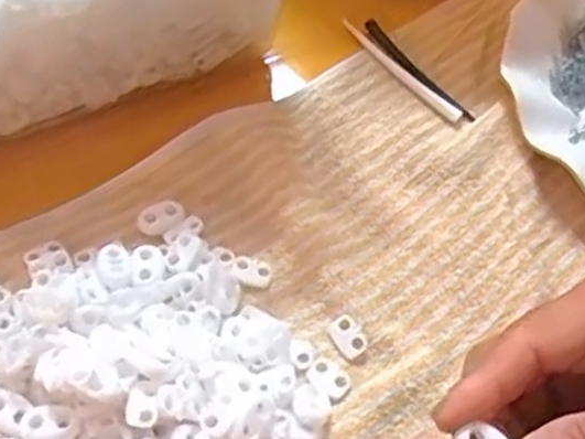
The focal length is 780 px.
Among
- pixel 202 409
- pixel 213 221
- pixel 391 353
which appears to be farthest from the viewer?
pixel 213 221

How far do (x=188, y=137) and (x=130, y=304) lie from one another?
102 mm

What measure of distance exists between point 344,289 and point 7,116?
0.179 m

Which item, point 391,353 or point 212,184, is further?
point 212,184

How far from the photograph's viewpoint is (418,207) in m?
0.385

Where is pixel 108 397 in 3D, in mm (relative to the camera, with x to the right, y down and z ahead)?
(-69, 67, 295)

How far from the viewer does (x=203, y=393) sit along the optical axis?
30.6cm

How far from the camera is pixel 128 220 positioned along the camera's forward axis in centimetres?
36.8

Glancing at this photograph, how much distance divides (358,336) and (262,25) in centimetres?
17.0

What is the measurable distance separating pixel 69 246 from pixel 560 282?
9.08 inches

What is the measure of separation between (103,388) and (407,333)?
0.134 m

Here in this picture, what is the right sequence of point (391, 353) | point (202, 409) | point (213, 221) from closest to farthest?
1. point (202, 409)
2. point (391, 353)
3. point (213, 221)

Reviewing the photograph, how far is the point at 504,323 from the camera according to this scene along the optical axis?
1.154ft

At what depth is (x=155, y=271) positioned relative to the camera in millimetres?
345

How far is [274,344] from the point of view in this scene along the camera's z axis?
1.062 feet

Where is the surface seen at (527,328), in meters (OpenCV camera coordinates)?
(0.082, 0.038, 0.273)

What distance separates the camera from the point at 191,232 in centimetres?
35.7

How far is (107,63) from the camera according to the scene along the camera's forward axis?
1.225 feet

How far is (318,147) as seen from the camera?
1.309 feet

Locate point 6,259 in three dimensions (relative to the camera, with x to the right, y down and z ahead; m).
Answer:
(-0.129, 0.018, 0.352)

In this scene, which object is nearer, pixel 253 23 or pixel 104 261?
pixel 104 261

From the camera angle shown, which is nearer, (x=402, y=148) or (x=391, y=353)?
(x=391, y=353)

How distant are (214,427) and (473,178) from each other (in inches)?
7.25
